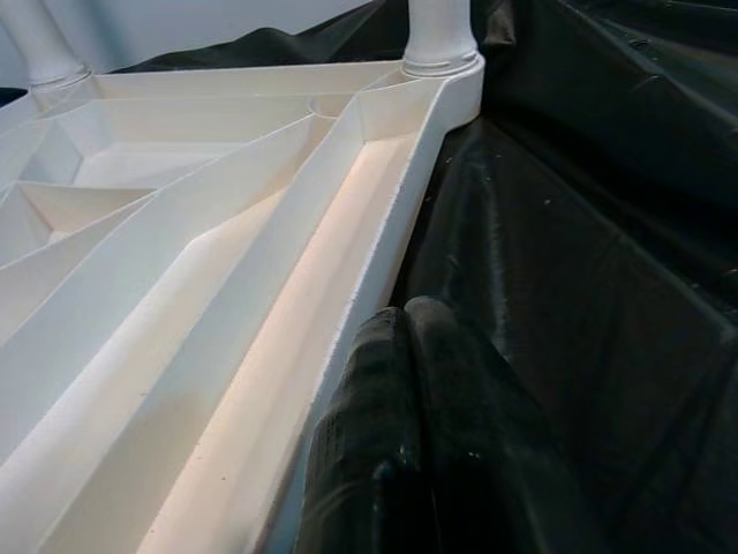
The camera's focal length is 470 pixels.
When you look at this photo, can you tell me which of the two, the surface at (x=271, y=25) or the surface at (x=182, y=404), is positioned farther away from the camera that took it?
Answer: surface at (x=271, y=25)
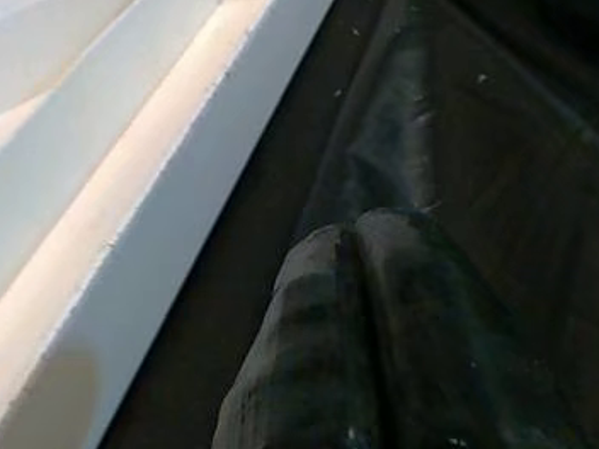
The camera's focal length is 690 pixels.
When you look at this photo, can you tell me which of the two, the surface at (x=370, y=109) or the surface at (x=494, y=363), is positioned farther away from the camera that took it?
Answer: surface at (x=370, y=109)
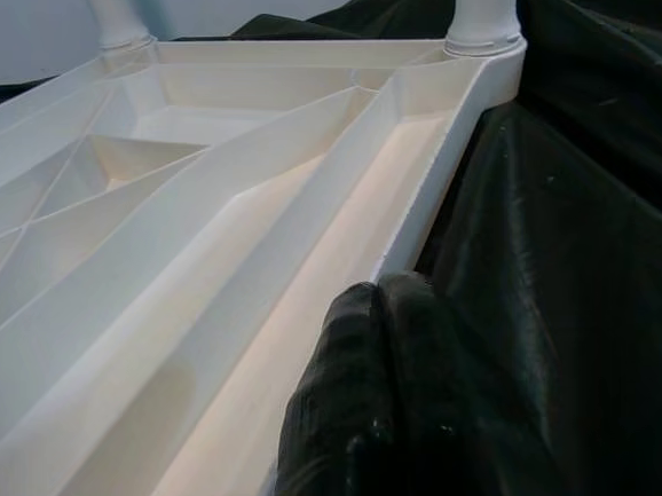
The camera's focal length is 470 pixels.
When you look at this photo, can you tell me which of the two, the surface at (x=142, y=206) or the surface at (x=233, y=201), is positioned farther away from the camera that took it?
Answer: surface at (x=233, y=201)
